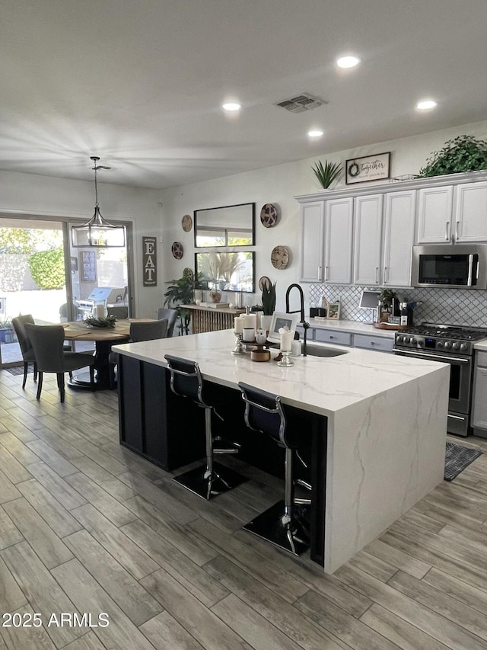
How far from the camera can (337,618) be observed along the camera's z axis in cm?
199

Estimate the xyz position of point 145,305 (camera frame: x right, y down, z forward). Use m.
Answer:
(-1.80, -0.35, 8.26)

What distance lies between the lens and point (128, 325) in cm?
593

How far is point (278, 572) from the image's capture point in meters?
2.29

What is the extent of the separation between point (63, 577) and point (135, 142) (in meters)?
4.19

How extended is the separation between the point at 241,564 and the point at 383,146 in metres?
4.44

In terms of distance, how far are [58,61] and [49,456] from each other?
292cm

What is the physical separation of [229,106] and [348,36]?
1.37 meters

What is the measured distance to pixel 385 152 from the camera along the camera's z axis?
16.2 ft

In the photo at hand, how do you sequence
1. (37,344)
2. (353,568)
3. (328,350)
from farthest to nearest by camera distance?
(37,344), (328,350), (353,568)

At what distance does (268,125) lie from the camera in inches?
170

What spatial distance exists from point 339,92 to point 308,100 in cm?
27

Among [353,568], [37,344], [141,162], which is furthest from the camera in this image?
[141,162]

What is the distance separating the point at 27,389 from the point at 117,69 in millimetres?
4052

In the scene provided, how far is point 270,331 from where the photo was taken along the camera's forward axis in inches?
134

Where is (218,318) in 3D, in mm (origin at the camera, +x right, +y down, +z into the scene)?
(-388, -93, 6820)

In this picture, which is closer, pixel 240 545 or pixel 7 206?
pixel 240 545

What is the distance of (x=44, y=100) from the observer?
143 inches

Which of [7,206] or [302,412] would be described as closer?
[302,412]

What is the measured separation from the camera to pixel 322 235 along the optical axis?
17.1 ft

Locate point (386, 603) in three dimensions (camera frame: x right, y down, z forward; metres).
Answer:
(0.66, 1.29, 2.08)

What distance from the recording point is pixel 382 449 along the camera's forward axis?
251cm

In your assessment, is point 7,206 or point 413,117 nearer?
point 413,117
